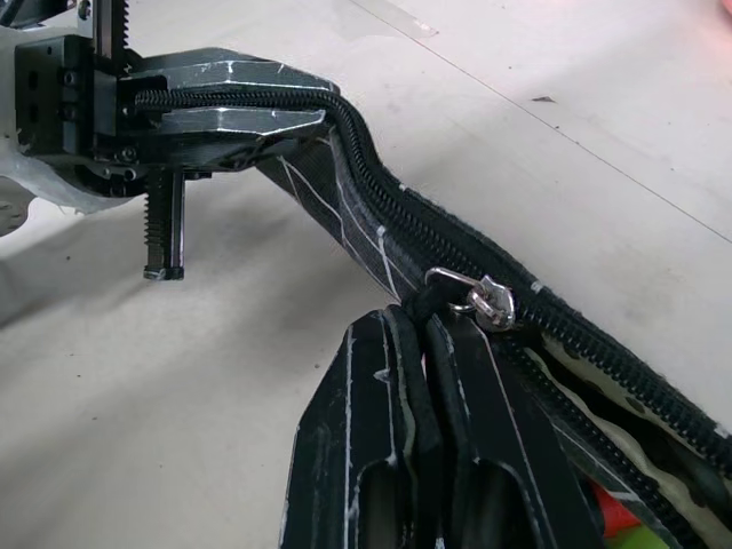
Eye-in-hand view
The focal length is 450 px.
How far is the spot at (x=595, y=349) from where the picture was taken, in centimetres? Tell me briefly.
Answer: Roughly 8 cm from the viewpoint.
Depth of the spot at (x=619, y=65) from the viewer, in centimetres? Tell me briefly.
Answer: About 29 cm.
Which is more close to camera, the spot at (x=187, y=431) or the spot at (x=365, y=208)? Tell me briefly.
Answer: Should be the spot at (x=365, y=208).
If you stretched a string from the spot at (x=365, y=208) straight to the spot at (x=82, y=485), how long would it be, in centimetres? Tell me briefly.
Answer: Close to 19 cm.
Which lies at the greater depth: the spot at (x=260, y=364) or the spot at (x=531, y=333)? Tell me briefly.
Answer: The spot at (x=260, y=364) is more distant.
